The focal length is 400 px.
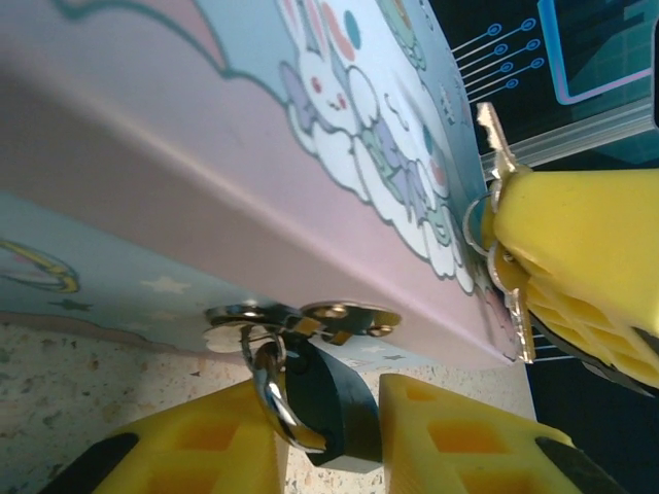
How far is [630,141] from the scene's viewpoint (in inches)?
25.78

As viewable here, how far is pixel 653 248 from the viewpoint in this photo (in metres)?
0.074

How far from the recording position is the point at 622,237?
0.076m

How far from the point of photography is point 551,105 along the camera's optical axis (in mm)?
650

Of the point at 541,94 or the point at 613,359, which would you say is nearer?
the point at 613,359

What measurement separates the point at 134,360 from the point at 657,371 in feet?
0.398

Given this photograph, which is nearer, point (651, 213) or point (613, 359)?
point (651, 213)

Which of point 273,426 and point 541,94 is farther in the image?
point 541,94

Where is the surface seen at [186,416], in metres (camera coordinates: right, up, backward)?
(-0.025, -0.030, -0.070)

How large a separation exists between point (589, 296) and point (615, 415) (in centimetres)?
63.2

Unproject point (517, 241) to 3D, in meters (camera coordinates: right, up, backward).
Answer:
(0.040, 0.001, -0.085)

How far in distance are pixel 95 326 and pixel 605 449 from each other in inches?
27.07

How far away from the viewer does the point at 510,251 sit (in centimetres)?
8.8

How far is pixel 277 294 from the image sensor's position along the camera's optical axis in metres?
0.059

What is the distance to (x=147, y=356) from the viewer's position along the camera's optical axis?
0.329 feet

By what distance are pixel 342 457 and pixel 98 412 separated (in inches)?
2.14

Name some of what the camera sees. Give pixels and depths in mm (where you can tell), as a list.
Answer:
- tin (206, 125)
- light padlock (330, 412): 85 mm

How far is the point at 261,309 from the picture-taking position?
0.069 meters
